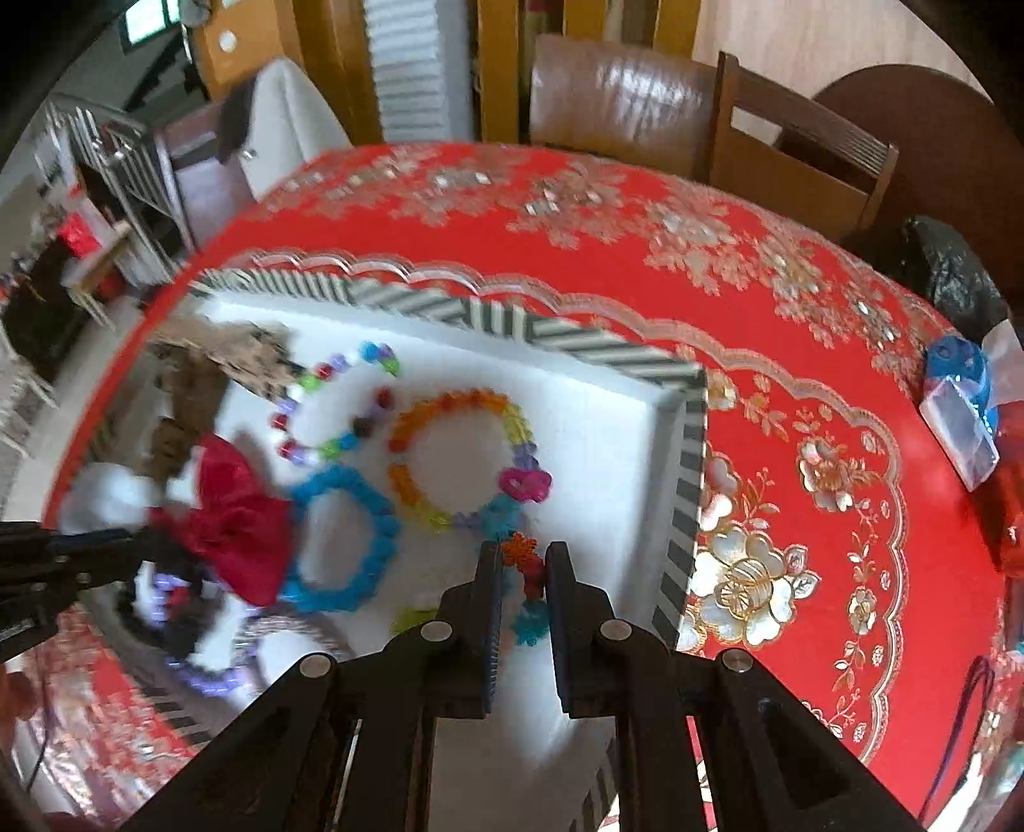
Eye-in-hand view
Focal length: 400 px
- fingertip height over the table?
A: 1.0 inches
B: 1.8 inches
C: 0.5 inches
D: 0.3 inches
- A
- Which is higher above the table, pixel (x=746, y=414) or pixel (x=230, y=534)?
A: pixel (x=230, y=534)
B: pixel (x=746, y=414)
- A
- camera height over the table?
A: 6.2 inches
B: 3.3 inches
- A
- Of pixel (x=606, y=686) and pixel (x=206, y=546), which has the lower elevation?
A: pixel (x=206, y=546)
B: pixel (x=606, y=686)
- A
